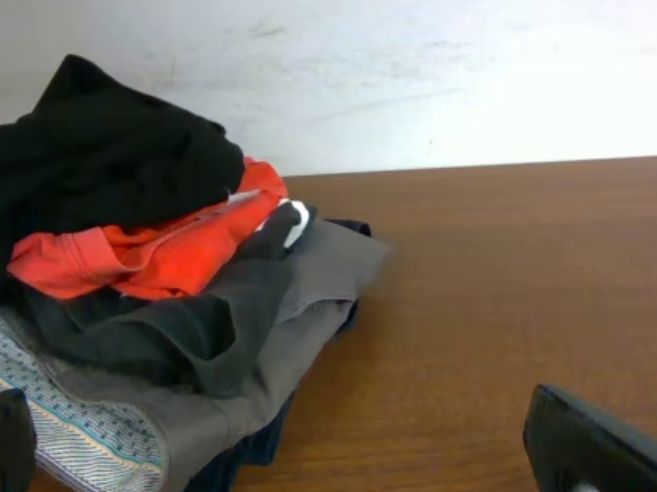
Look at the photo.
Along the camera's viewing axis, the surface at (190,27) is 535 millimeters out.
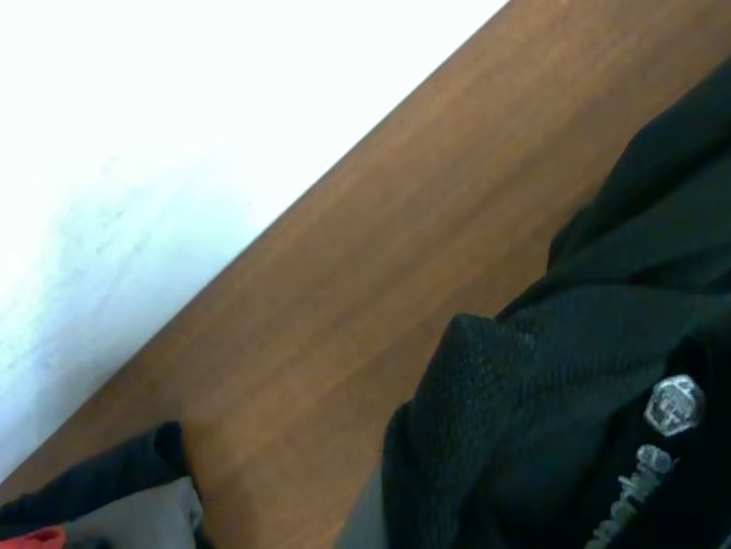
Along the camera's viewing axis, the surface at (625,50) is 335 millimeters out.
